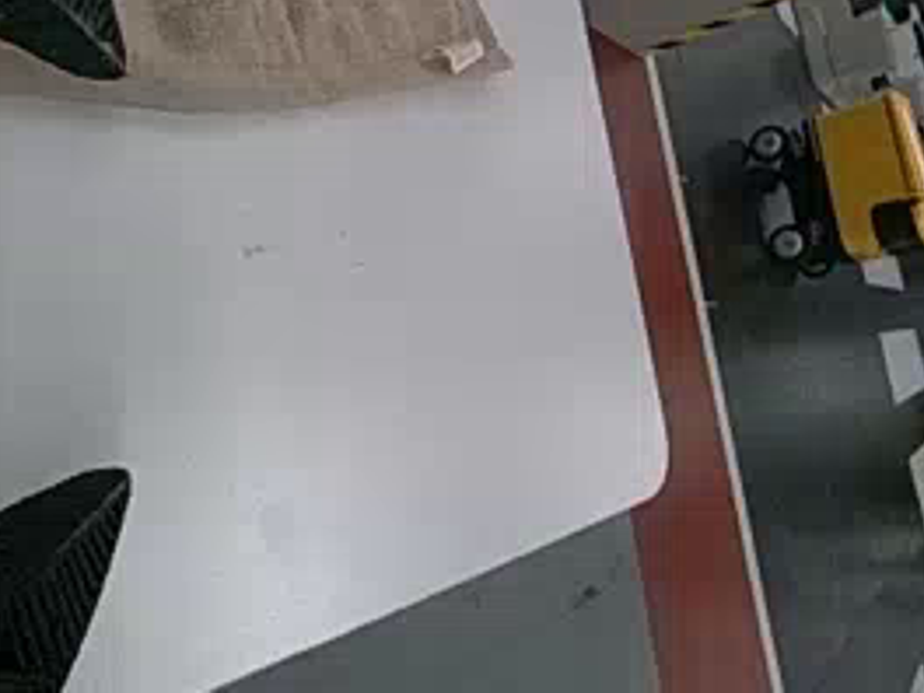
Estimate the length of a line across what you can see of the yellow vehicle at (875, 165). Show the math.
Actual size ≈ 71.4 cm
Edge pixels: (861, 105), (897, 251)
Size in the image = √((897 - 861)² + (251 - 105)²) = 150 px
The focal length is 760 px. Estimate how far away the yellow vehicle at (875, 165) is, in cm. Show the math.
Distance = focal length · actual size / size in the image = 760 · 71.4 / 150 = 361.8 cm
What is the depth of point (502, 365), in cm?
37.7
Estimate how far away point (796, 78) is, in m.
5.418
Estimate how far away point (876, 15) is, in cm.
561.1
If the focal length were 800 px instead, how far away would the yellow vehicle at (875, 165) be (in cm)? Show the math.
Distance = focal length · actual size / size in the image = 800 · 71.4 / 150 = 380.8 cm
